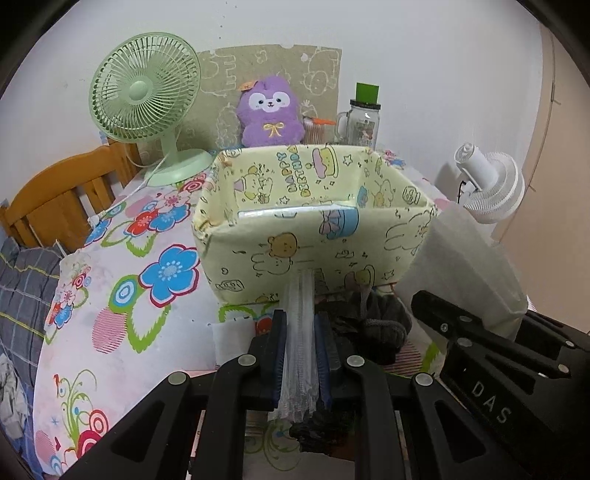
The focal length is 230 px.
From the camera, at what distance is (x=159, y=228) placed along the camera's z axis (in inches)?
11.66

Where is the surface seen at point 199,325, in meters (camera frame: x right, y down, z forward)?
(-0.092, 0.064, 0.193)

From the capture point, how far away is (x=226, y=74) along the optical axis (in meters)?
0.399

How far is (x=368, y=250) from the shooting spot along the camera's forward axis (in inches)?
6.87

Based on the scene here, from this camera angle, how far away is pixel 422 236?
7.04 inches

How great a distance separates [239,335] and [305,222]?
10.2 centimetres

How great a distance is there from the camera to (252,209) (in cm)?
29.5

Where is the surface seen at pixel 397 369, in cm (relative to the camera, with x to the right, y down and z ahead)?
(8.7, 9.6, 16.6)

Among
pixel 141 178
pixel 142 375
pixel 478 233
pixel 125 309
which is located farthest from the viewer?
pixel 141 178

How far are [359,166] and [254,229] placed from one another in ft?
0.677

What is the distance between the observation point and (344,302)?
17.7 centimetres

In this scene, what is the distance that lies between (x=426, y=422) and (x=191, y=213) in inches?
14.20

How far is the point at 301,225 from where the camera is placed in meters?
0.144

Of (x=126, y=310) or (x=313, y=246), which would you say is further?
(x=126, y=310)

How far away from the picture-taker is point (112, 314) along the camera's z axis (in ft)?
0.620

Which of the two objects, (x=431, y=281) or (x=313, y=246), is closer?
(x=431, y=281)

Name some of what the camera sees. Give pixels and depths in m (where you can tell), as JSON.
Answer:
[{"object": "yellow box", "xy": [313, 236], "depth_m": 0.151}, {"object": "clear packet", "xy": [298, 325]}]

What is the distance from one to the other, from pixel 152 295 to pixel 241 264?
0.137 m
